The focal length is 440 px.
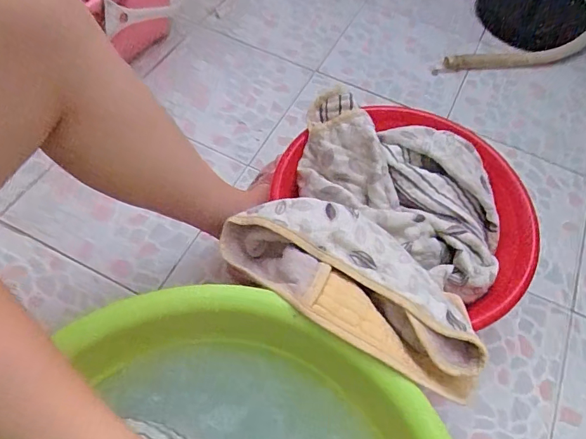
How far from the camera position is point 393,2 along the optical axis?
0.921 metres

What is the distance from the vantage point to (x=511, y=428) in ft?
1.948

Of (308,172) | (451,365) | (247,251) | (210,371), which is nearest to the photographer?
(451,365)

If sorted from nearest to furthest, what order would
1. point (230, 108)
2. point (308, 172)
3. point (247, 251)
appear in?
point (247, 251)
point (308, 172)
point (230, 108)

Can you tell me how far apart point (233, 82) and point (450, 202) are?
494 mm

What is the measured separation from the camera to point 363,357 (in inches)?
17.65

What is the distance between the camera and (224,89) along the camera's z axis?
86.6 centimetres

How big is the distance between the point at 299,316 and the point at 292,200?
0.502 feet

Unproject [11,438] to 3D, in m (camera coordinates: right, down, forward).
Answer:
(-0.195, 0.152, 0.303)

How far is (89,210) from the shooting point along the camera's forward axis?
2.337 ft

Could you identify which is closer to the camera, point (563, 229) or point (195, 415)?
point (195, 415)

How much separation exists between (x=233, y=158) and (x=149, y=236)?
0.673ft

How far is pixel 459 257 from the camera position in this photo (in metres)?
0.568

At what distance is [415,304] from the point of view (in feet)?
1.535

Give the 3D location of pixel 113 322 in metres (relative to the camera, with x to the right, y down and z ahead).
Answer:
(-0.188, 0.108, 0.459)

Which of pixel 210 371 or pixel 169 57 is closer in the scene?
pixel 210 371

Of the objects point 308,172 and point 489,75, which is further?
point 489,75

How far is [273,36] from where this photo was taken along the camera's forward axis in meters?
0.950

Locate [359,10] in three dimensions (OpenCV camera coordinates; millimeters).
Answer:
(146, -455, 953)

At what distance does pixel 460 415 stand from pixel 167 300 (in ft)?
1.405

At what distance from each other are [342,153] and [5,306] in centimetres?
44.8

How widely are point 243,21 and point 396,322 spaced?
739 millimetres

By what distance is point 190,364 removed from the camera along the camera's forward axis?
48.9 cm
